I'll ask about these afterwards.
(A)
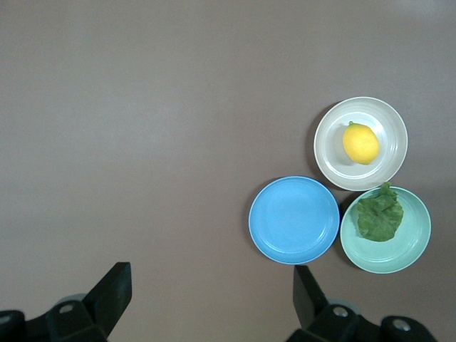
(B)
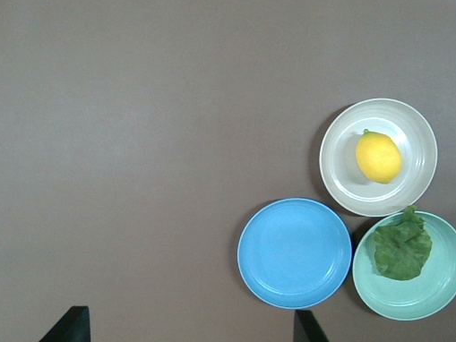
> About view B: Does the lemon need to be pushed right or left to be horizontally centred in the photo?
left
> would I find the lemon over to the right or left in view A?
right
